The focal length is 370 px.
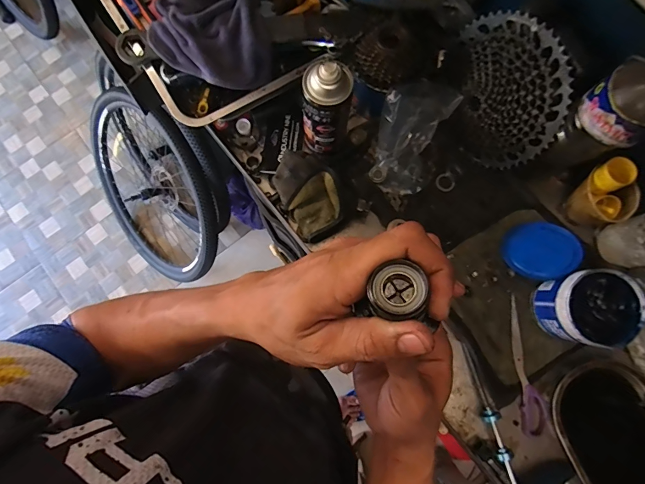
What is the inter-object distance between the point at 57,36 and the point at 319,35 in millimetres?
1639

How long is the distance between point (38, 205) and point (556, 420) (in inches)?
71.34

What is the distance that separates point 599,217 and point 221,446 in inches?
21.65

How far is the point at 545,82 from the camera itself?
17.94 inches

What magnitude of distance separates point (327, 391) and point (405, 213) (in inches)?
11.71

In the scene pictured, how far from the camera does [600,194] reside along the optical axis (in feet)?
1.689

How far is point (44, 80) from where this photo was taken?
5.207 feet

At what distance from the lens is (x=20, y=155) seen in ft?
5.032

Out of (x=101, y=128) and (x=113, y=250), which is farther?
(x=113, y=250)

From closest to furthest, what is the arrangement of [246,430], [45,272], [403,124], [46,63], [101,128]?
[246,430] → [403,124] → [101,128] → [45,272] → [46,63]

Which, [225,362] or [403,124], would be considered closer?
[225,362]

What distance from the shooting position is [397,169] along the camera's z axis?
0.564 m

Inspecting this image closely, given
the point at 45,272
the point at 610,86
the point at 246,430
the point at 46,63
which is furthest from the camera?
the point at 46,63

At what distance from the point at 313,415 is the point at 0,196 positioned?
1.676 m

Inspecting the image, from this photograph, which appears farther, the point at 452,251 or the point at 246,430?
the point at 452,251

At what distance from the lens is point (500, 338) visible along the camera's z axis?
54.8cm

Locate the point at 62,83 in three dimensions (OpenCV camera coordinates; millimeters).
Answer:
(-1124, -683, 1592)

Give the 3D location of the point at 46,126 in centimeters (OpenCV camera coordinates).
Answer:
(-118.6, -49.8, 158.2)

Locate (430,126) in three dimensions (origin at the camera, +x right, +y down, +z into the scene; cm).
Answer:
(16.3, -17.4, 55.2)

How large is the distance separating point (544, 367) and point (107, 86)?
4.445 feet

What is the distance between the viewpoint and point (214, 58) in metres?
0.503

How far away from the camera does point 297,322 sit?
19.9 centimetres

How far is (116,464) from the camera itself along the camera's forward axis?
0.687 feet
